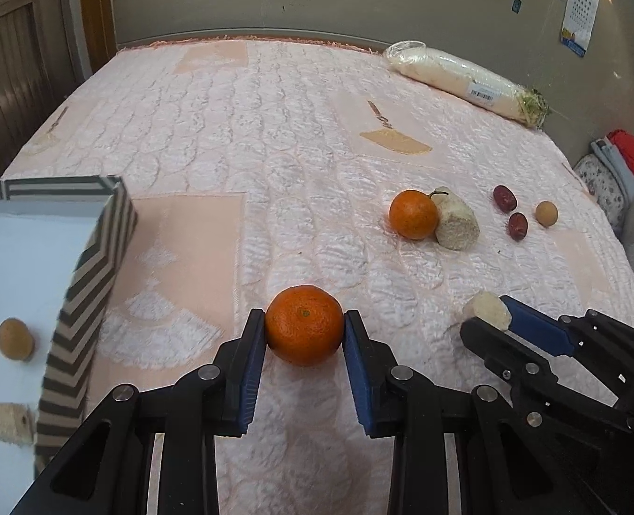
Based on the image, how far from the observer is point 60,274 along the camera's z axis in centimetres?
12.5

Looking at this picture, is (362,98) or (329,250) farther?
(362,98)

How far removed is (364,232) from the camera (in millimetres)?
184

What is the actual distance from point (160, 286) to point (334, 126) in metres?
0.21

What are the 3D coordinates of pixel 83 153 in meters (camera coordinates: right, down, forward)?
(-0.213, -0.095, 0.187)

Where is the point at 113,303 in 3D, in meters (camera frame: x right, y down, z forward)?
(-0.110, 0.026, 0.128)

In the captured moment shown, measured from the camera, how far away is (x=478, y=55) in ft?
1.88

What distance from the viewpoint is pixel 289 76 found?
0.31m

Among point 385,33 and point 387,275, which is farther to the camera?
point 385,33

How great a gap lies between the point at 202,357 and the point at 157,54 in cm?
48.9

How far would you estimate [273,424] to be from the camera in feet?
0.37

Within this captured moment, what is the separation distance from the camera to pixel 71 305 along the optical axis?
9.2 cm

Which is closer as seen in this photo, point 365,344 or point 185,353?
point 365,344

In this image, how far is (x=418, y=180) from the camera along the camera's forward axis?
0.23 metres

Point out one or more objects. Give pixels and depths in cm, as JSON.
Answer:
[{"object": "tangerine", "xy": [304, 326], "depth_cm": 10.7}, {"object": "plastic-wrapped long white vegetable", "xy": [462, 78], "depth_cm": 34.5}, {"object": "striped box", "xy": [86, 273], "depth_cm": 10.4}]

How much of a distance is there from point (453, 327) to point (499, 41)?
0.87m

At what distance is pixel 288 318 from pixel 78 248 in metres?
0.15

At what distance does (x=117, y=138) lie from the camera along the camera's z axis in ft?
0.67
